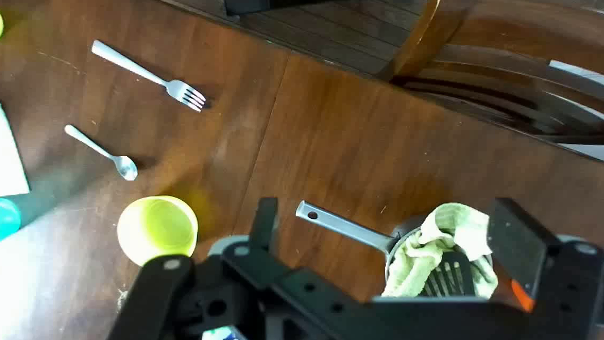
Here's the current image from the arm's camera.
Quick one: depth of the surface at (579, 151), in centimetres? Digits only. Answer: 63.8
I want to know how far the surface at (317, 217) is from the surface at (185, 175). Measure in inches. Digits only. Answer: 8.7
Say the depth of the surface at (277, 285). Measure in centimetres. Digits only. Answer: 9.3
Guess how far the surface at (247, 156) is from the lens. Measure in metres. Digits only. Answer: 0.615
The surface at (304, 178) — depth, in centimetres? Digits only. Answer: 61.6
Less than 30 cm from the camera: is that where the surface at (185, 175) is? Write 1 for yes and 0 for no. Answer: 0
